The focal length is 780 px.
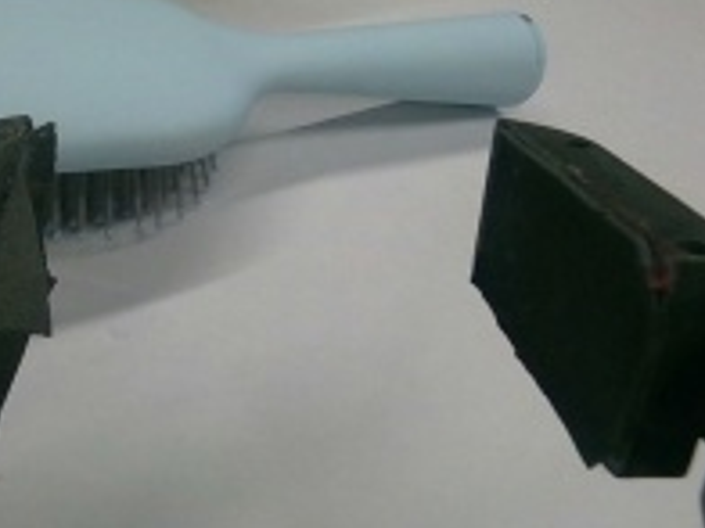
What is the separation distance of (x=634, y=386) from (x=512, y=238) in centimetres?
2.6

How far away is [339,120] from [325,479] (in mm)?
124

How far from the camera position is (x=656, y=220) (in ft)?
0.286

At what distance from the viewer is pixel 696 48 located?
0.347m

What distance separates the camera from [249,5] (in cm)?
28.2

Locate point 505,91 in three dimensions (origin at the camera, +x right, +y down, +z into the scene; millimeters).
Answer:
(47, -55, 255)

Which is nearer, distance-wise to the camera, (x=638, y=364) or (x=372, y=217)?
(x=638, y=364)

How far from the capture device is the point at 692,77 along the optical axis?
0.329 m

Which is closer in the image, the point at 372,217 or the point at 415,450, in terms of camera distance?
the point at 415,450

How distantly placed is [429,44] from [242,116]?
0.074m

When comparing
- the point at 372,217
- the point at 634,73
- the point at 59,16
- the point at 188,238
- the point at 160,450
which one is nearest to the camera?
the point at 160,450

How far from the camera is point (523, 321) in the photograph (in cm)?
10.3

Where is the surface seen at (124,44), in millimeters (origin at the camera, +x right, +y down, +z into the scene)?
(-54, -52, 176)

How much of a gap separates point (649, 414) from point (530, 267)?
0.073ft

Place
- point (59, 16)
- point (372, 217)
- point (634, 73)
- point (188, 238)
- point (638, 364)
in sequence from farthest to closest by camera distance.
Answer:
point (634, 73) → point (372, 217) → point (188, 238) → point (59, 16) → point (638, 364)

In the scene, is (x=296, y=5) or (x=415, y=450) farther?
(x=296, y=5)

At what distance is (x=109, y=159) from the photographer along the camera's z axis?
16.4cm

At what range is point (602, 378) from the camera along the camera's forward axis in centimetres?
9.0

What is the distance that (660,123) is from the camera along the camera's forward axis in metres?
0.297

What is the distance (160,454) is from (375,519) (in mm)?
44

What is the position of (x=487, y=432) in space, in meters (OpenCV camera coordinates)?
(0.029, 0.037, 0.181)

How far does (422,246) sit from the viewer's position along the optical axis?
0.218 meters

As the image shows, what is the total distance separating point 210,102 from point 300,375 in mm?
66
